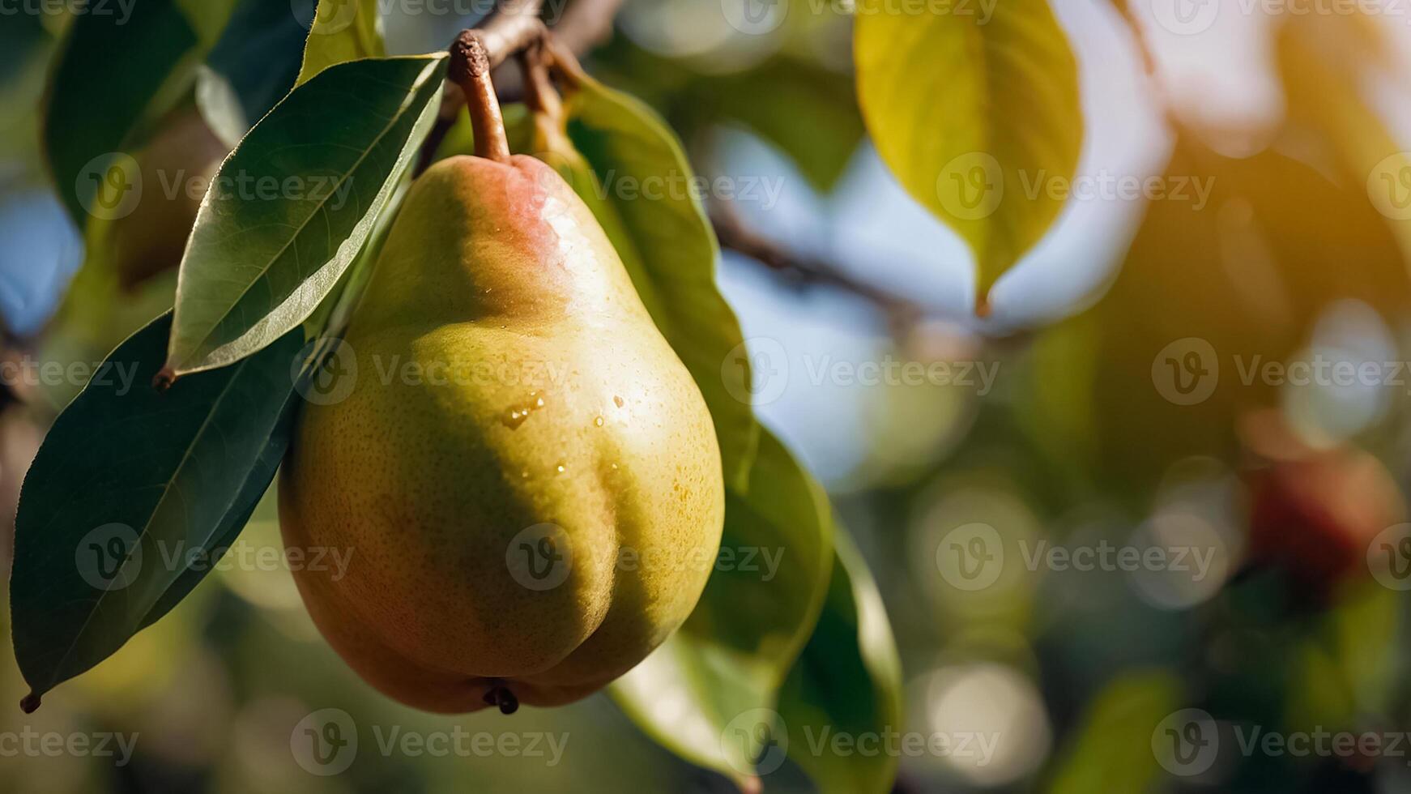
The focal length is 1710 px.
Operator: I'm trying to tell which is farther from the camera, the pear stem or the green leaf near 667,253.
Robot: The green leaf.
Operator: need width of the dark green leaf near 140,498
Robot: 0.033 m.
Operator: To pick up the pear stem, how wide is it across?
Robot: 0.005 m.
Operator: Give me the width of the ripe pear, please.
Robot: 0.067 m.
